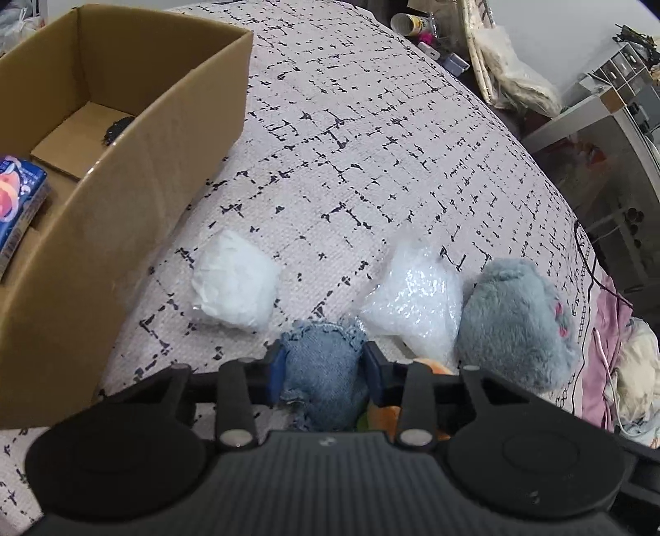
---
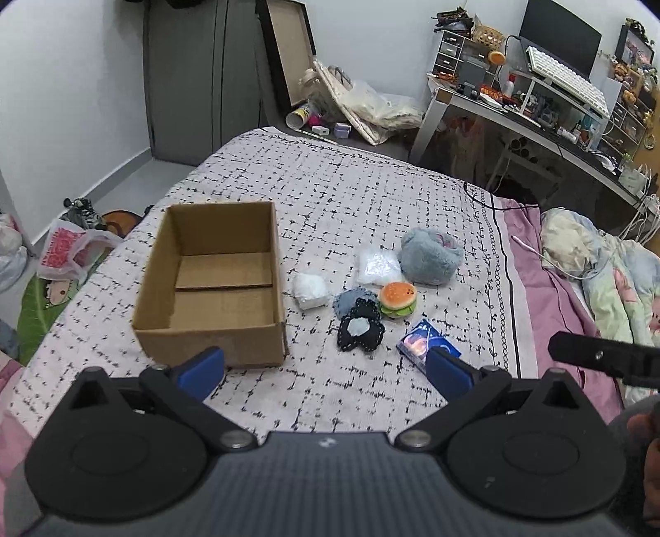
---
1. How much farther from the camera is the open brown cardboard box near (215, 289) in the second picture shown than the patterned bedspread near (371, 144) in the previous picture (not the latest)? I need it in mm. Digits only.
154
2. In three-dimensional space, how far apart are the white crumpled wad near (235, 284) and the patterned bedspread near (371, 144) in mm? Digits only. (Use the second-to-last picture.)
182
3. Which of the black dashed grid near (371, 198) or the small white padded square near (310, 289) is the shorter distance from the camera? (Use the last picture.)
small white padded square
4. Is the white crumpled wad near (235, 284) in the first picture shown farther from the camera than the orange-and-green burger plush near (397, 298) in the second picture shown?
Nope.
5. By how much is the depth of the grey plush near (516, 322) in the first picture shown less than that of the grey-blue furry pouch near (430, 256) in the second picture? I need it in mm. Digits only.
255
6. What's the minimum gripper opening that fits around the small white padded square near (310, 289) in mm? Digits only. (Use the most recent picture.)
47
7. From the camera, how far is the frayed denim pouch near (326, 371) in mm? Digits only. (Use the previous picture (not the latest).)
133
